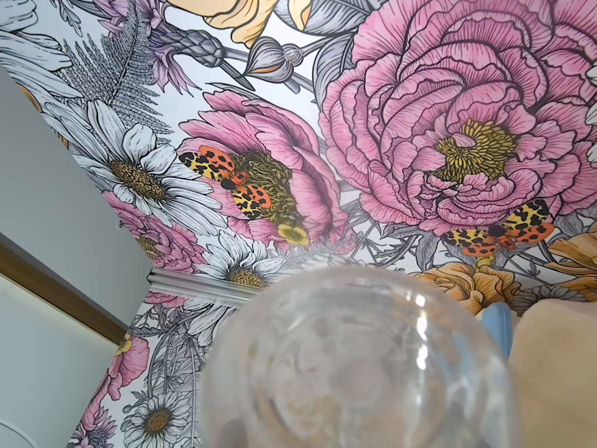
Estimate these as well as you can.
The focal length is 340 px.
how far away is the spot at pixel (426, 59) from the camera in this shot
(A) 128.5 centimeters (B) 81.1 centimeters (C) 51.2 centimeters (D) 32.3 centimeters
D
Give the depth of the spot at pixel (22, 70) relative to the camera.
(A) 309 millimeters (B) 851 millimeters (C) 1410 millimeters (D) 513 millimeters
D
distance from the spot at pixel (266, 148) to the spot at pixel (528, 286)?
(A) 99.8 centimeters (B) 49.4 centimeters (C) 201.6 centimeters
B
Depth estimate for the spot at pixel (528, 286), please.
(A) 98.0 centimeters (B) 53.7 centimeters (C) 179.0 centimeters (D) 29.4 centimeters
B
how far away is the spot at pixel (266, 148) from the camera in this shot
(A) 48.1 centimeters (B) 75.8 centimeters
A
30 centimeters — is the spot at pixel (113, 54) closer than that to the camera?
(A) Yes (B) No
B
